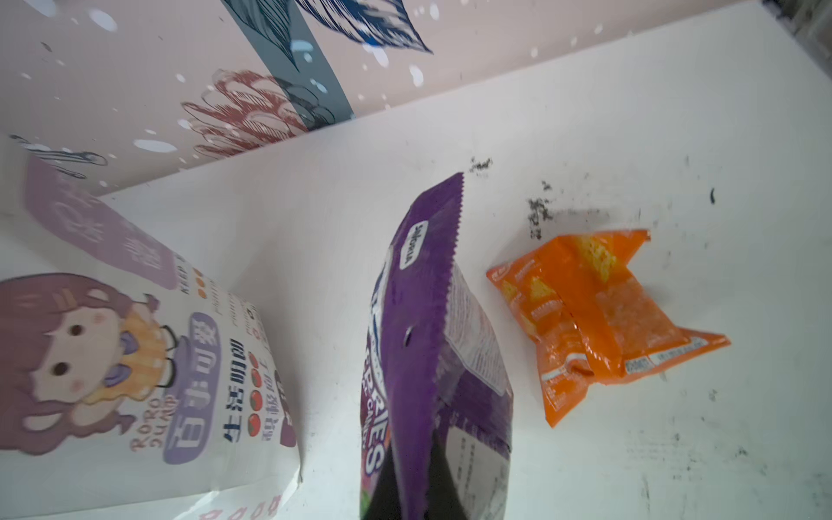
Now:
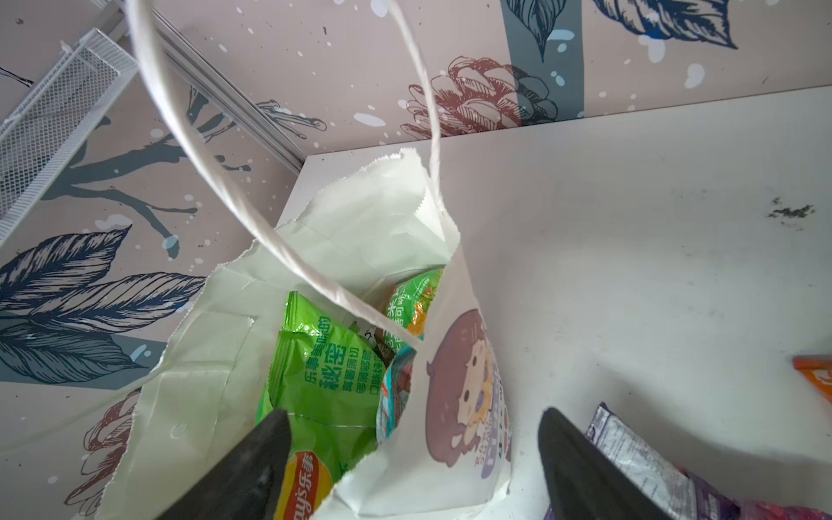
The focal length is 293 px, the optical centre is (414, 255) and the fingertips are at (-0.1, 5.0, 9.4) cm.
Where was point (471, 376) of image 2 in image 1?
[70, 347]
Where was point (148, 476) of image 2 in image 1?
out of view
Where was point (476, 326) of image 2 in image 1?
[72, 292]
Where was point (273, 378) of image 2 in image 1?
out of view
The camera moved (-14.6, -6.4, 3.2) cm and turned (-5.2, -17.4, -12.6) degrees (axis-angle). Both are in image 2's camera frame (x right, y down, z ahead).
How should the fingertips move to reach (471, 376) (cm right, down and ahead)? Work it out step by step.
Same point in image 1: (70, 347)
Lens distortion: small
Without the rotation = (70, 347) rotated by (5.2, 17.4, 12.6) degrees = (226, 251)
Disparity in x = 226 - 471 = -245 px
Pixels from centre = 226 - 414 = -188 px
Depth = (focal length * move right - pixels from centre * move ahead) / disparity = (293 * (-14.6) - (-188) * 3.2) / (-245) = (-4277.8 - (-601.6)) / (-245) = -3676.2 / (-245) = 15.0 cm
Right of the camera ~ 2.9 cm
Down from the camera ~ 5.8 cm
Offset = (right, down, depth) - fingertips = (2.9, 5.8, 15.0) - (-0.1, 5.0, 9.4) = (3.0, 0.8, 5.6) cm
Between the fingers? no
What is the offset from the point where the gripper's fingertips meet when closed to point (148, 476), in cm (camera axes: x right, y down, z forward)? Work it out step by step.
Same point in image 1: out of view, so can't triangulate
Depth by eye ~ 16.4 cm
Right of the camera ~ -15.1 cm
Down from the camera ~ 11.7 cm
Offset = (right, down, depth) - fingertips = (-15.1, 11.7, 16.4) - (-0.1, 5.0, 9.4) = (-15.0, 6.7, 7.0) cm
Between the fingers? no
